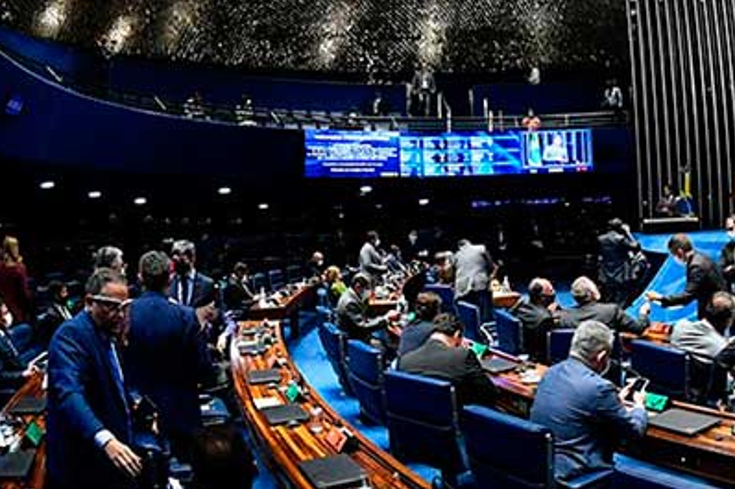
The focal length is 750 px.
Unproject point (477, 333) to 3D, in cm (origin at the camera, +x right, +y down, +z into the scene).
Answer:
(119, 95, 798)

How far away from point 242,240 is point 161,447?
1677 cm

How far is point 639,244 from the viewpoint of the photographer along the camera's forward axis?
495 inches

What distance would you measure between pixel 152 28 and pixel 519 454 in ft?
61.8

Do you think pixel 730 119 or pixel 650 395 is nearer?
pixel 650 395

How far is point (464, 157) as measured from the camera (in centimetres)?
1898

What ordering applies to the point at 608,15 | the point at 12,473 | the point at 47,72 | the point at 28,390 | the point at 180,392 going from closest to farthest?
the point at 12,473, the point at 180,392, the point at 28,390, the point at 47,72, the point at 608,15

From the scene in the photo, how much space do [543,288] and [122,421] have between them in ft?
12.8

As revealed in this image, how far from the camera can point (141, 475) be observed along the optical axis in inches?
141

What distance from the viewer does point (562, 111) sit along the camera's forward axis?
2334cm

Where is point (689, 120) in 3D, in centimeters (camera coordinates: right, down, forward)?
(733, -281, 1590)

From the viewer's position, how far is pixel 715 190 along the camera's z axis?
15.9 m

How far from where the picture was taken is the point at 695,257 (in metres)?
6.68

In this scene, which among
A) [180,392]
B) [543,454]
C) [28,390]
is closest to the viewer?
[543,454]

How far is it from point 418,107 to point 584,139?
528 cm

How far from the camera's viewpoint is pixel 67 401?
3342mm

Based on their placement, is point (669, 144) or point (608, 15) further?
point (608, 15)

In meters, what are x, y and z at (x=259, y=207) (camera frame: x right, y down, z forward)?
(-2.97, -1.11, 22.46)

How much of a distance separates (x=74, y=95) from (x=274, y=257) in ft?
29.8

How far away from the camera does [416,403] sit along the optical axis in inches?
170

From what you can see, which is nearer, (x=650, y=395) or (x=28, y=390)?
(x=650, y=395)

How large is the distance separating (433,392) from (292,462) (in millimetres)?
813

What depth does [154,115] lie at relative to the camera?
15.6 meters
